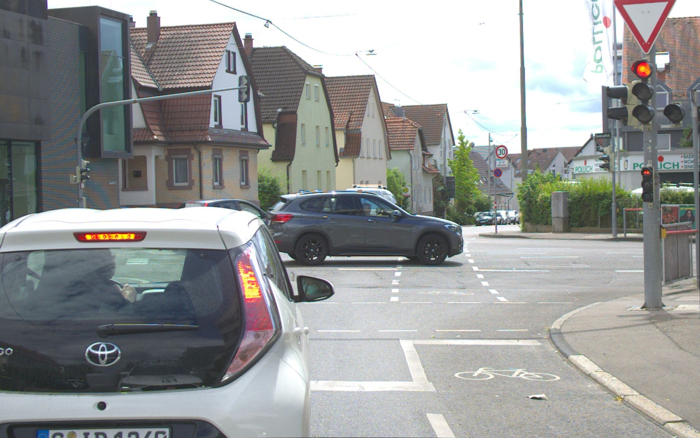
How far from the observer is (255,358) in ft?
16.0

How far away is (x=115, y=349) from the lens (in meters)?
4.87

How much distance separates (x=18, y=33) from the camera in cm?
4453

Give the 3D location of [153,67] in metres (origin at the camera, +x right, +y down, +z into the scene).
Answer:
(-9.90, -7.43, 63.72)

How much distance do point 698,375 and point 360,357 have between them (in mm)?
3223

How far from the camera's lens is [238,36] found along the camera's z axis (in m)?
64.7

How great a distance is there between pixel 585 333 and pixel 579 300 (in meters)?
5.43

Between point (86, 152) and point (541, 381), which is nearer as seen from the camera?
point (541, 381)

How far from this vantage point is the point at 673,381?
10.1 meters

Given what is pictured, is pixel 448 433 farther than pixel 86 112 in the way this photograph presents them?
No

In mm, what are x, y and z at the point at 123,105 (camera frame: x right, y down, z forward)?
(-8483, -4108, 47255)

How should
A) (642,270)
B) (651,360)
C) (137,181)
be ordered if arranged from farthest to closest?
1. (137,181)
2. (642,270)
3. (651,360)

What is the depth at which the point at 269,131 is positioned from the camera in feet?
227

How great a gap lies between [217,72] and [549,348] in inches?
2023

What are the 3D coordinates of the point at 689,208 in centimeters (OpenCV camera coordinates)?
(1146, -22, 4187)

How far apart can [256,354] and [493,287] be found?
56.7 feet

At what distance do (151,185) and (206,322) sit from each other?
2315 inches

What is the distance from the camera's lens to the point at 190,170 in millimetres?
62826

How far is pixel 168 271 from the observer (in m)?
5.03

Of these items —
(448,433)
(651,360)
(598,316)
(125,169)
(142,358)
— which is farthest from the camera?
(125,169)

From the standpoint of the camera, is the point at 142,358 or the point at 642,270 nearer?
the point at 142,358

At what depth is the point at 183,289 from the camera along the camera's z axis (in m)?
4.91

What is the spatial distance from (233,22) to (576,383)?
2226 inches
